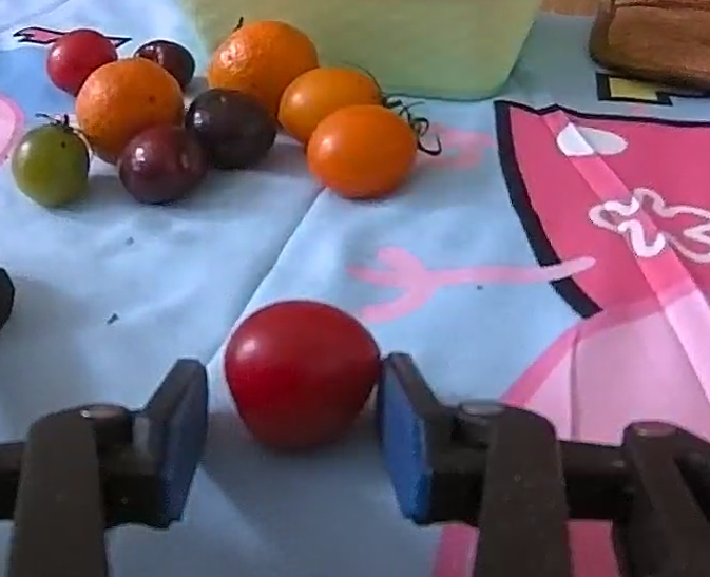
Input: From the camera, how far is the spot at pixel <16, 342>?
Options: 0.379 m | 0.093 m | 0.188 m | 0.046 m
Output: 0.188 m
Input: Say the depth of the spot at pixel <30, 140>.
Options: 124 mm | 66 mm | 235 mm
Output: 235 mm
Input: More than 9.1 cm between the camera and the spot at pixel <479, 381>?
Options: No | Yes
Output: Yes
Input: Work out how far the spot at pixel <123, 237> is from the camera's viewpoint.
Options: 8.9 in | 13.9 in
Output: 8.9 in
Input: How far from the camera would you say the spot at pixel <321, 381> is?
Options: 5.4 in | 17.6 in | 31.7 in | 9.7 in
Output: 5.4 in
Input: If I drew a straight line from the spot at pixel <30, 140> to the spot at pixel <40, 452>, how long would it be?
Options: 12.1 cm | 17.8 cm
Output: 17.8 cm
